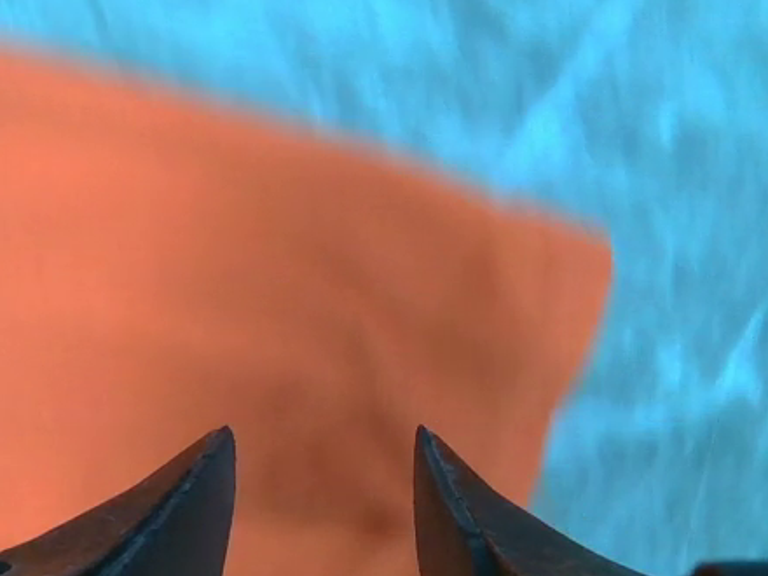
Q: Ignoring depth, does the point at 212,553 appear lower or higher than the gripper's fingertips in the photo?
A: lower
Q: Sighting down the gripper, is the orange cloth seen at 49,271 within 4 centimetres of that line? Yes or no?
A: no
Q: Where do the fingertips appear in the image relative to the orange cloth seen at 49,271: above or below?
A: below
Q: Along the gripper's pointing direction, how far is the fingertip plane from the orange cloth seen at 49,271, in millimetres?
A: 32
